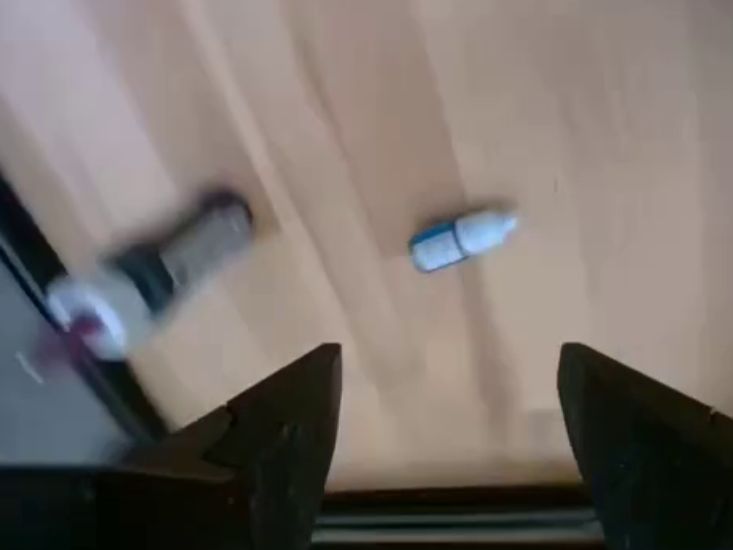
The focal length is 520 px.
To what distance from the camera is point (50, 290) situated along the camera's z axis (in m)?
0.310

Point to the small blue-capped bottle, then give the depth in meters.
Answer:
(463, 239), 0.219 meters

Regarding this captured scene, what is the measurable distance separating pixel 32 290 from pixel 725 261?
0.359 metres

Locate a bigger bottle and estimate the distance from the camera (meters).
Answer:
[155,278], 0.200 meters

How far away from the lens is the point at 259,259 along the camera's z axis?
0.269 m

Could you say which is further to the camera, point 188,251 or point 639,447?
point 188,251

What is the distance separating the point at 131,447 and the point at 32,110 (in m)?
0.215

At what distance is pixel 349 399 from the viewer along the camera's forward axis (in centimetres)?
29.7

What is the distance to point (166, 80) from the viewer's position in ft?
0.783

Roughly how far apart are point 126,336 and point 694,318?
23.5cm

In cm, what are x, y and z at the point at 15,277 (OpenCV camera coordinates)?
(-20.0, 0.1, 30.7)

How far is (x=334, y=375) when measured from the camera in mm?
98

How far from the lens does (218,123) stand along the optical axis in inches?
9.50

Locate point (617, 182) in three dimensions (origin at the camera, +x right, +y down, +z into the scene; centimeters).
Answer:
(10.3, -3.8, 20.4)

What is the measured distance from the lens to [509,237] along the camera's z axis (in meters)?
0.227

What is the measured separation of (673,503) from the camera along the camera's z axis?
0.065m

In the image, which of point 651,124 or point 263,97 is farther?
point 263,97

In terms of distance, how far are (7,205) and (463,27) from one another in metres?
0.258

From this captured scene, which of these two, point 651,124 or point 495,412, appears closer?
point 651,124
